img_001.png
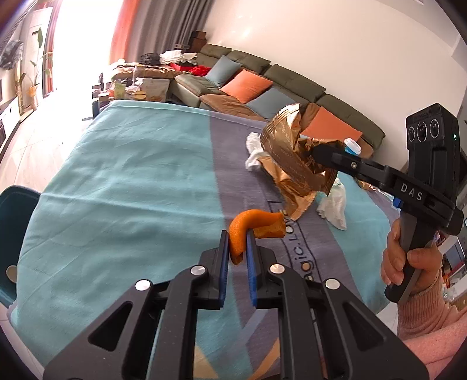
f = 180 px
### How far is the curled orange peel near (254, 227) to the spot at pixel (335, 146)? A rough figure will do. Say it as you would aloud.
Four inches.

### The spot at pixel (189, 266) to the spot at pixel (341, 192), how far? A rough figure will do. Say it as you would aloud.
Ten inches.

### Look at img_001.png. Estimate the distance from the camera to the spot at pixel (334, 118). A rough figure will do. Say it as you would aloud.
Forty-six inches.

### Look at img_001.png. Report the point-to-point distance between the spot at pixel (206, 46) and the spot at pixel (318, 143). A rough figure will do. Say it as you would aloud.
One hundred seventeen inches.

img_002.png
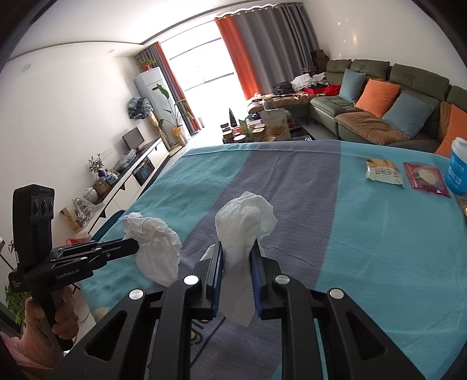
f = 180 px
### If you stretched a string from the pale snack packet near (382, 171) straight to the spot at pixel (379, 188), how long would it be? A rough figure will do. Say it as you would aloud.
One inch.

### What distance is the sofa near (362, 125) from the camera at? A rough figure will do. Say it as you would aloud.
Thirty-six inches.

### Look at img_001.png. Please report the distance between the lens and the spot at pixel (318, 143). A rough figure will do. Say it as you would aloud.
Five inches.

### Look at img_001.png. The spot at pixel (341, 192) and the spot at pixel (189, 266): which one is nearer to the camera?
The spot at pixel (189, 266).

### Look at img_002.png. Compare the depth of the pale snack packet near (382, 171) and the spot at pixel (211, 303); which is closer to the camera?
The spot at pixel (211, 303).

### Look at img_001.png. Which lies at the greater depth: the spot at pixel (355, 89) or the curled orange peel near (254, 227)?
The spot at pixel (355, 89).

